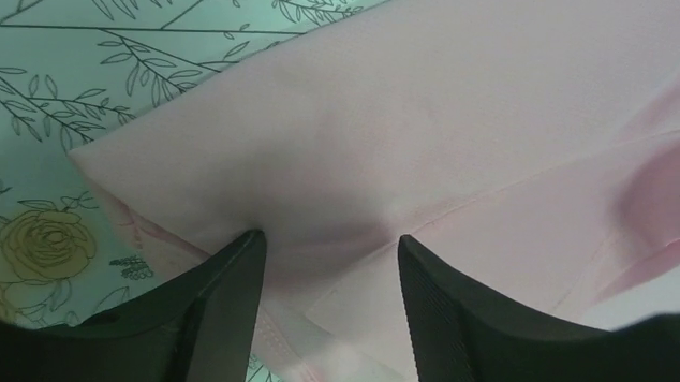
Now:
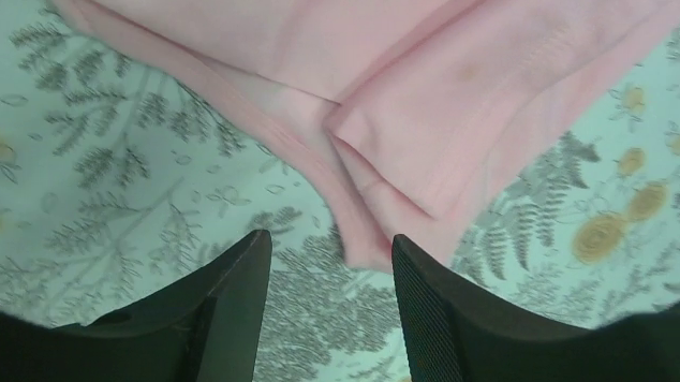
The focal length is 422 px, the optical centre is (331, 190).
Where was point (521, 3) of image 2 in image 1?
hidden
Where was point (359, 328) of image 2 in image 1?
out of view
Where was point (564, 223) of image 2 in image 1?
out of view
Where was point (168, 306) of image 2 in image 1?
on the gripper
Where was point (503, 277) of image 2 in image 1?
out of view
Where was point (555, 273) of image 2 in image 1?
out of view
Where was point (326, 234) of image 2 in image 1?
out of view
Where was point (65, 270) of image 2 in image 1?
out of view
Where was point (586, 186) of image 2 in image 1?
out of view
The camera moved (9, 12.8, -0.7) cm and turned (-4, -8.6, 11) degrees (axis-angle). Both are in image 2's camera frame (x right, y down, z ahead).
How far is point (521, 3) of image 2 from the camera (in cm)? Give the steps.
In image 1: hidden, so can't triangulate
Depth by eye ≈ 20.3 cm
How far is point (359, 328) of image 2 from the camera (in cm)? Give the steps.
In image 1: out of view, so can't triangulate
Depth by eye ≈ 28.0 cm
